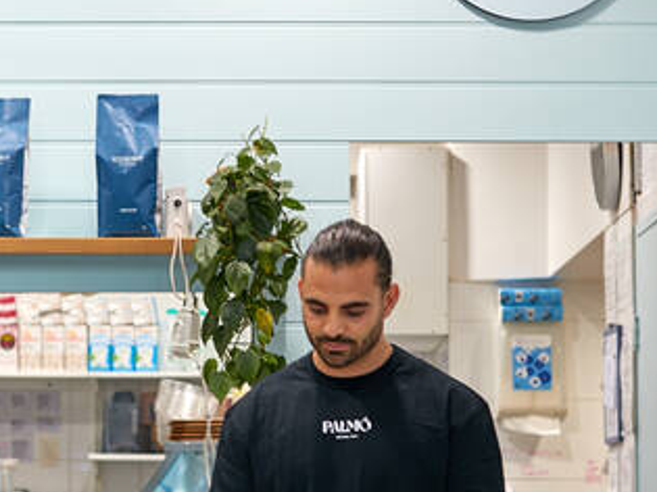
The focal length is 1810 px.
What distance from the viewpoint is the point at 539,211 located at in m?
7.64

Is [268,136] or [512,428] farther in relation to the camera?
[512,428]

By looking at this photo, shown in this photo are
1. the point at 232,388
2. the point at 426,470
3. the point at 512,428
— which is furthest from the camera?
the point at 512,428

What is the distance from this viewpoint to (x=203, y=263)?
4.18 metres

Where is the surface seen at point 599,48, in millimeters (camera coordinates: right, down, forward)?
(687, -500, 4656)

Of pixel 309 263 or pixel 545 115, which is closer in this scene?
pixel 309 263

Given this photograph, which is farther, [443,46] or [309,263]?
[443,46]

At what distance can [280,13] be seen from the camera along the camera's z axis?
4.65 m

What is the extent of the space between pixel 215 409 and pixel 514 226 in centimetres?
350

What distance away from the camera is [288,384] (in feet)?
11.6

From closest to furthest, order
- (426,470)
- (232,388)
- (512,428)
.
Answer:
(426,470), (232,388), (512,428)

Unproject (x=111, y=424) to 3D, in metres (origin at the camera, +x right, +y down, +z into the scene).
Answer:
(-0.53, 0.44, 4.41)

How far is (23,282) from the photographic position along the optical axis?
447 centimetres

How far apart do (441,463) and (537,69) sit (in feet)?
5.02

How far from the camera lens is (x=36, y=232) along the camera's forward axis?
4527 millimetres

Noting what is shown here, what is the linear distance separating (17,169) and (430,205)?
10.9ft

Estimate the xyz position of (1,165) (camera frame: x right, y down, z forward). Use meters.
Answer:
(-0.78, -0.19, 4.31)

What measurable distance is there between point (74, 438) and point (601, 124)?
1.54 meters

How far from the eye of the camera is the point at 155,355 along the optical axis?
440 cm

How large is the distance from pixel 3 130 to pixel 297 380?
1218 mm

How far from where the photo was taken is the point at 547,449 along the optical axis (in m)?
7.59

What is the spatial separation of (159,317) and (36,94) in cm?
67

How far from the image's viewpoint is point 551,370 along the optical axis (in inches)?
298
